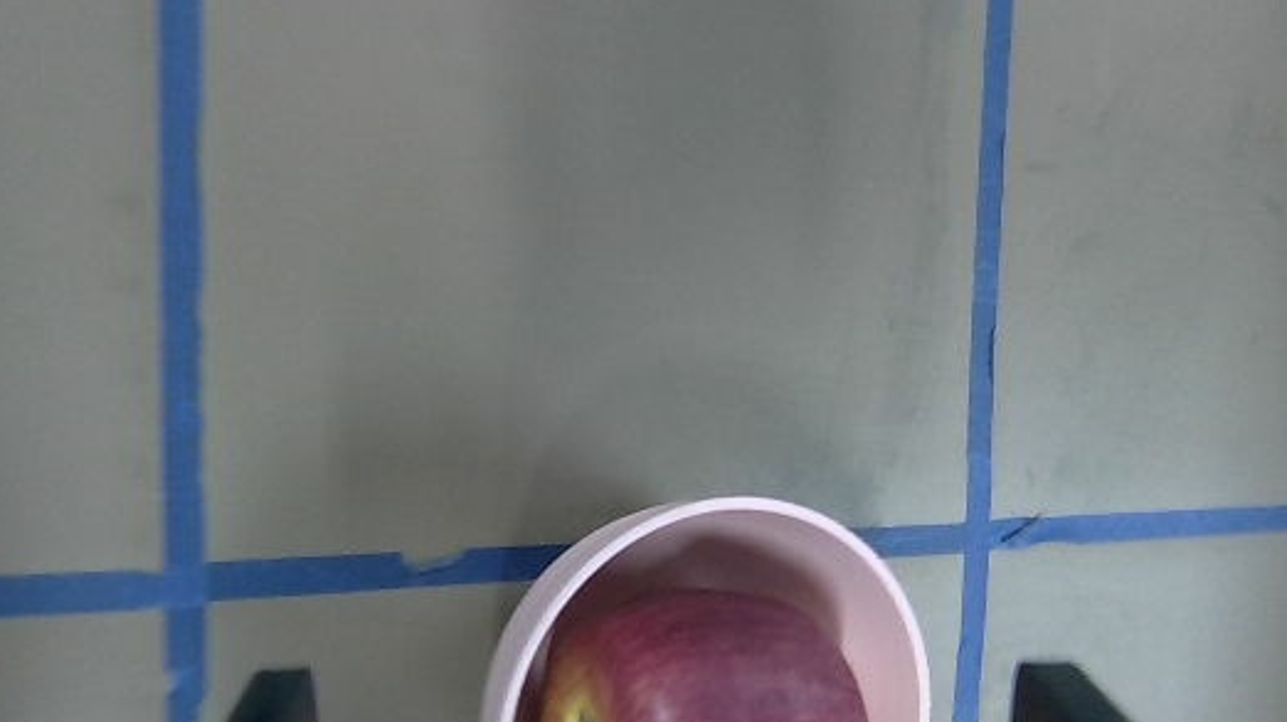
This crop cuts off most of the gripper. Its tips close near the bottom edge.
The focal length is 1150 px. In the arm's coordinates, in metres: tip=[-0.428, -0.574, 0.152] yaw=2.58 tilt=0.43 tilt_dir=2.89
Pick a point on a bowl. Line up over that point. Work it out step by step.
Bowl: at (745, 545)
Where the gripper would land: (404, 531)
Offset right in the image ≈ 0.086 m
Offset up in the image ≈ -0.006 m
Image right, in the arm's axes = (cos(yaw), sin(yaw)) = (cos(2.58), sin(2.58)) = (-0.846, 0.533)
Image up, in the arm's axes = (-sin(yaw), cos(yaw)) = (-0.533, -0.846)
Move = offset right × image right + offset up × image up = 0.086 × (-0.846, 0.533) + (-0.006) × (-0.533, -0.846) = (-0.070, 0.051) m
Goal = tip + move = (-0.428, -0.574) + (-0.070, 0.051) = (-0.498, -0.523) m
Length of the move = √((-0.070)² + 0.051²) = 0.087 m
Lined up to begin with (within 0.02 m)? 0.087 ≥ 0.02, so no
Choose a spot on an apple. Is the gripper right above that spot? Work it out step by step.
Apple: at (701, 708)
Where the gripper would land: (404, 531)
Offset right in the image ≈ 0.053 m
Offset up in the image ≈ -0.035 m
Image right, in the arm's axes = (cos(yaw), sin(yaw)) = (cos(2.58), sin(2.58)) = (-0.846, 0.533)
Image up, in the arm's axes = (-sin(yaw), cos(yaw)) = (-0.533, -0.846)
Move = offset right × image right + offset up × image up = 0.053 × (-0.846, 0.533) + (-0.035) × (-0.533, -0.846) = (-0.026, 0.058) m
Goal = tip + move = (-0.428, -0.574) + (-0.026, 0.058) = (-0.454, -0.516) m
Length of the move = √((-0.026)² + 0.058²) = 0.064 m
Lined up (within 0.02 m)? 0.064 ≥ 0.02, so no
